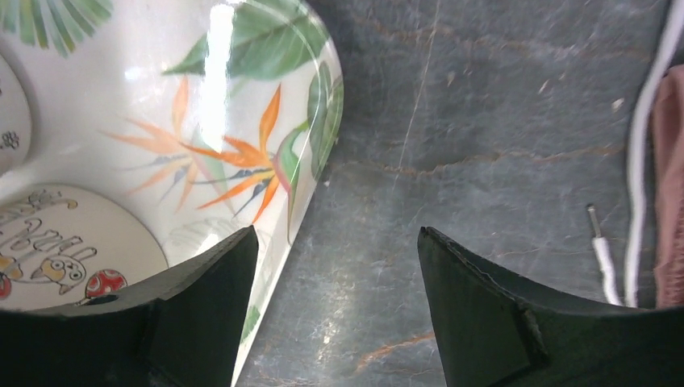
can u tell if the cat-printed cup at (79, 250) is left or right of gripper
Left

